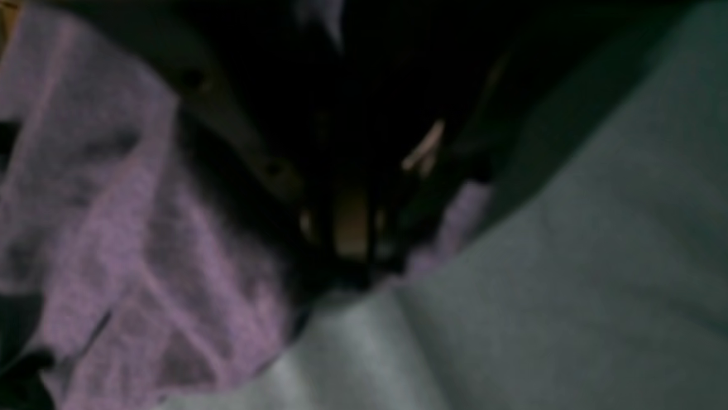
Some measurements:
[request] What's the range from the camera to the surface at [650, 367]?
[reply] About 81 millimeters.
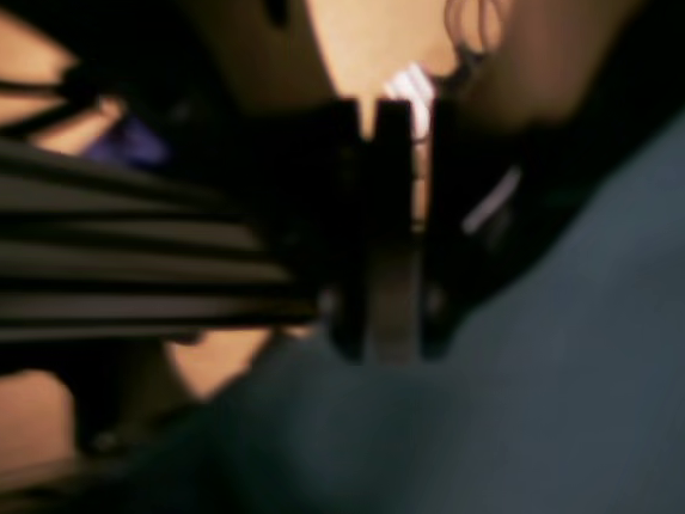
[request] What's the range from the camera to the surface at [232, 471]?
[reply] About 181 millimeters.
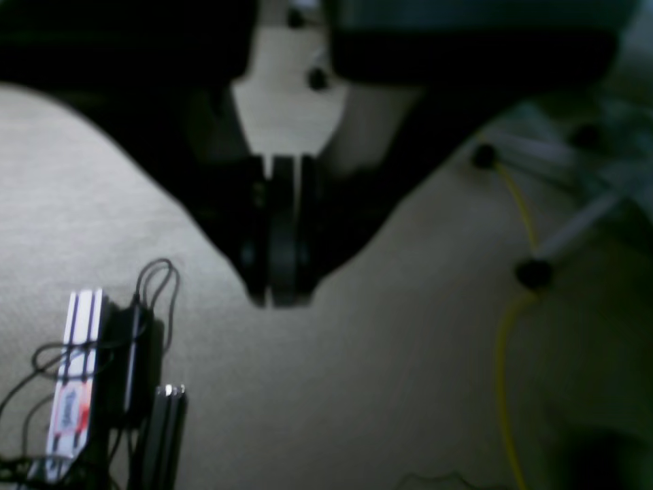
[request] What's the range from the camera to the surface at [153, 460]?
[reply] About 581 millimeters.
